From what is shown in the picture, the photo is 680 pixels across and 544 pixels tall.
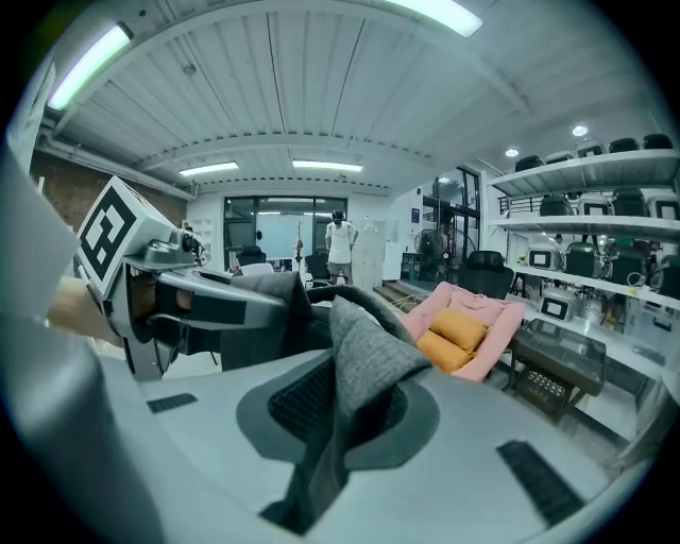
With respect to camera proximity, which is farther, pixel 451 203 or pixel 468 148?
pixel 451 203

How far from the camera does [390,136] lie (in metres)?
2.087

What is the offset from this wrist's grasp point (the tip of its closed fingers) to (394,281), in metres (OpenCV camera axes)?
(1.494, 0.258, 4.408)

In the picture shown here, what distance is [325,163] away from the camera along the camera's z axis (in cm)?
245.9

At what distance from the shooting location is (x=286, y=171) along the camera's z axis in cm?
342.4

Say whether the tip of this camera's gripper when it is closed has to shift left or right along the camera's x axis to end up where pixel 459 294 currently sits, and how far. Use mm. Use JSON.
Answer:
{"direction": "right", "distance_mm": 817}

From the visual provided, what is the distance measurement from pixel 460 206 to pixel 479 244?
1.965 metres

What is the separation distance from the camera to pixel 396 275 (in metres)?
4.445

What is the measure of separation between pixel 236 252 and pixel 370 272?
3903 mm

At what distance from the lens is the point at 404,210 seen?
4.658m

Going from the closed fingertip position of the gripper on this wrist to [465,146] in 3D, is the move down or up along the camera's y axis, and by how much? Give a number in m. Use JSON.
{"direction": "up", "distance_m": 2.010}

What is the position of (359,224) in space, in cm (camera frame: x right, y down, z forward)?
(42.2, -117.9, 404.8)

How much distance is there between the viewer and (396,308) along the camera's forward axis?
3.002 metres

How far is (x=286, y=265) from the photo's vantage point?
4489 millimetres

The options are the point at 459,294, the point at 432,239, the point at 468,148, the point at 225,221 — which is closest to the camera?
the point at 459,294

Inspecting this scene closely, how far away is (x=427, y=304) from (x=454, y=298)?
0.196 metres

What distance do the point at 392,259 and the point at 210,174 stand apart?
209.14 inches

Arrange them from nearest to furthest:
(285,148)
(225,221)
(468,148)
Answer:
(468,148), (285,148), (225,221)

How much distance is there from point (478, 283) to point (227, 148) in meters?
3.833

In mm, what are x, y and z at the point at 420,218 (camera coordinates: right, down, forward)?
(2502, -1693, 4805)

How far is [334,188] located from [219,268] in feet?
13.114

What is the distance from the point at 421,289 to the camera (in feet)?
11.204

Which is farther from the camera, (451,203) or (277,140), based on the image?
(451,203)

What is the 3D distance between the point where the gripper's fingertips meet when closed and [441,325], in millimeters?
1084

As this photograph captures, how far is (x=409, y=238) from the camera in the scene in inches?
188.50

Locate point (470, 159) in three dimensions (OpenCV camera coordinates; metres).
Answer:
(2.082, -1.815, 1.911)
